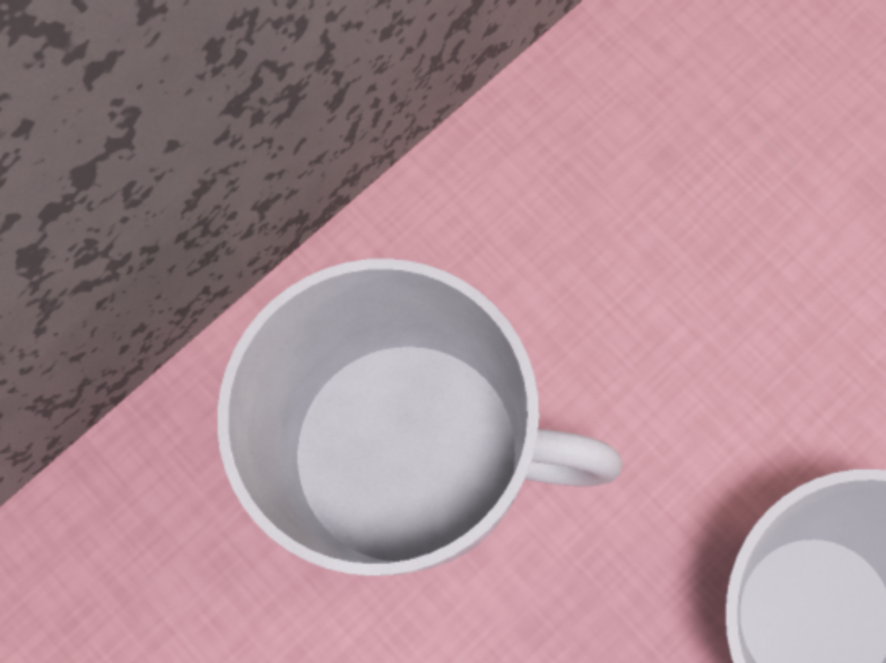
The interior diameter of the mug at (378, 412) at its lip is 8 centimetres.
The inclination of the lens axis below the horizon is 75 deg.
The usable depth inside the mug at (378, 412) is 8 centimetres.
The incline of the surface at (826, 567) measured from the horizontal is 0 deg.
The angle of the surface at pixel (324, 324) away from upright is 2 deg.
